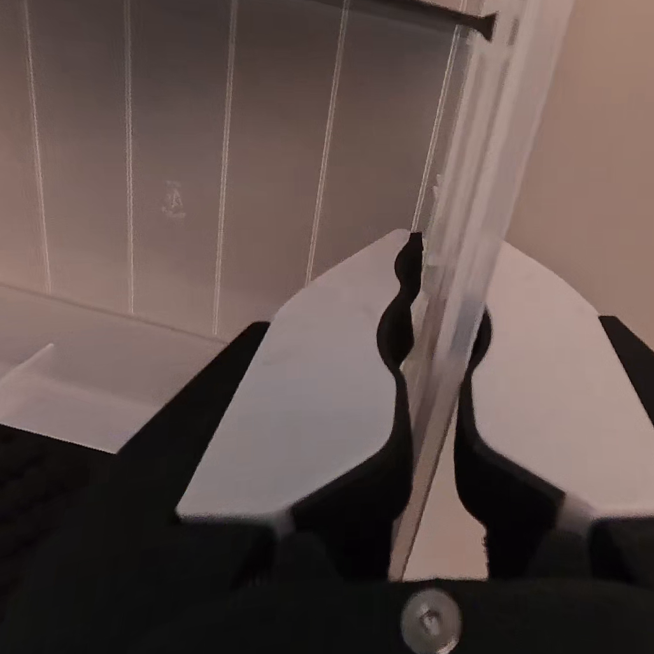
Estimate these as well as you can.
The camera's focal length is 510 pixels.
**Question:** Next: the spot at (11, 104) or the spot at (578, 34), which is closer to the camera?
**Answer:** the spot at (578, 34)

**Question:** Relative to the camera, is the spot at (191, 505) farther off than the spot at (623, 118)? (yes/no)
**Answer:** no

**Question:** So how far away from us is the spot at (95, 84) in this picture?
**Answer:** approximately 187 mm

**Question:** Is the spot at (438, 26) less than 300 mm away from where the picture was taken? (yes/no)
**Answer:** yes

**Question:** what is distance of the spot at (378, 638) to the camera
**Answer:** approximately 53 mm

